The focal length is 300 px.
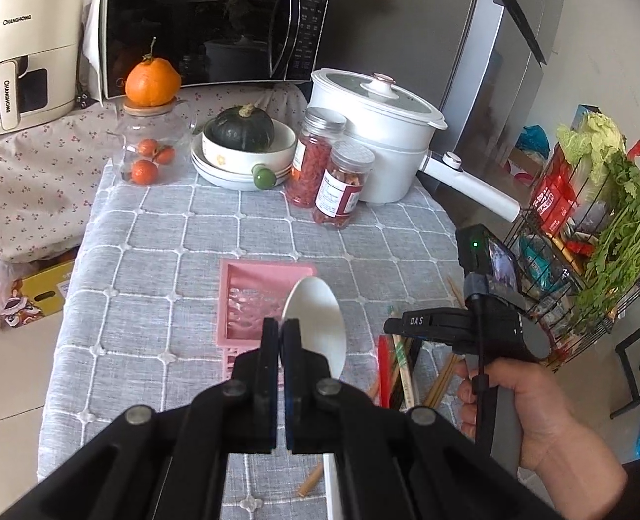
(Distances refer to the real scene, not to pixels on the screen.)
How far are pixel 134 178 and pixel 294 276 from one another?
0.320 m

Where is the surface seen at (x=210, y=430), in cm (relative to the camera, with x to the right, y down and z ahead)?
(-2.5, 4.1, 6.1)

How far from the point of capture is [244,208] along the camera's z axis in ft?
1.374

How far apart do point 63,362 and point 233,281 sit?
19.1 cm

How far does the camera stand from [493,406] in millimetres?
177

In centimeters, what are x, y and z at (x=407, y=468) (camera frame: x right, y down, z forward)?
(2.4, 5.3, 6.2)

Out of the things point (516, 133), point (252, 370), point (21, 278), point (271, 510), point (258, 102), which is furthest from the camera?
point (516, 133)

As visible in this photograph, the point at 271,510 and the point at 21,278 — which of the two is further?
the point at 21,278

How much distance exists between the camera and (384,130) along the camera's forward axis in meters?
0.395

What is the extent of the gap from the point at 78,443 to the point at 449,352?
40.0cm

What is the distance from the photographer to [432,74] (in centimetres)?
56.0

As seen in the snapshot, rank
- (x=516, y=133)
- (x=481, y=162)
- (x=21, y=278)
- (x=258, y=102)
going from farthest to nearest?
(x=516, y=133) → (x=481, y=162) → (x=258, y=102) → (x=21, y=278)

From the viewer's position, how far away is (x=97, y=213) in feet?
1.153

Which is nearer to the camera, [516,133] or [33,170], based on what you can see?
[33,170]

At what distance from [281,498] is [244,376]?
0.184 meters

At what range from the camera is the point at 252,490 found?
0.187 meters

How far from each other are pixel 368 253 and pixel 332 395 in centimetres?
35.3

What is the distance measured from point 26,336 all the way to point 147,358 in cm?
52.2

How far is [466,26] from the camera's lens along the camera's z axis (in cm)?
44.6

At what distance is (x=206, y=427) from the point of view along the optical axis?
0.062 m

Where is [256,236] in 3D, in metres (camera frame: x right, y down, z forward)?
(-0.082, -0.030, 0.387)

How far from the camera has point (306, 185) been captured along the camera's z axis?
430 millimetres

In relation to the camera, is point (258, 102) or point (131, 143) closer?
point (131, 143)
